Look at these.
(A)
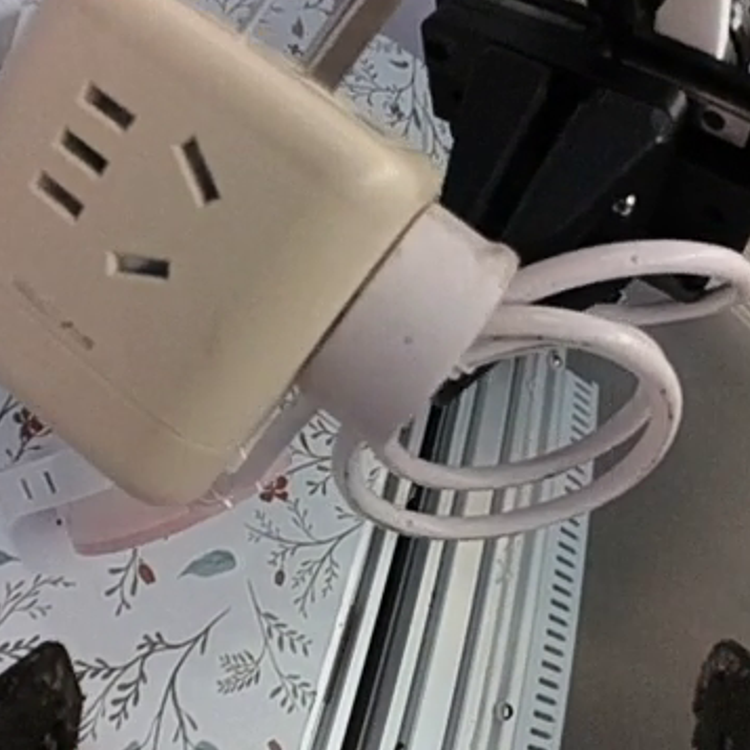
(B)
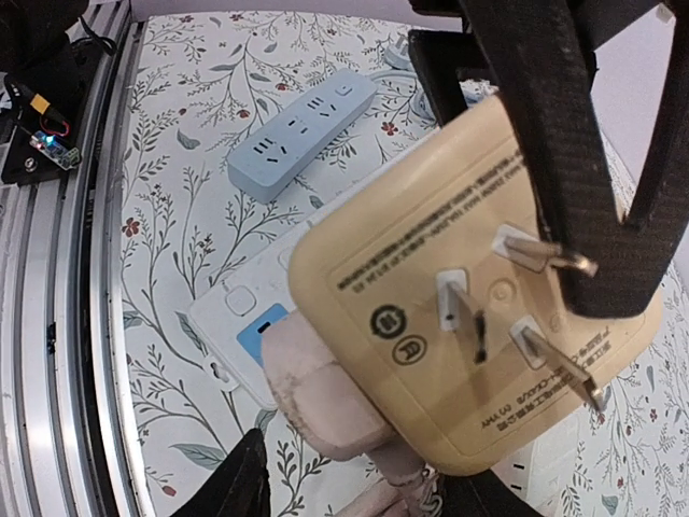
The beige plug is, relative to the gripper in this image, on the right.
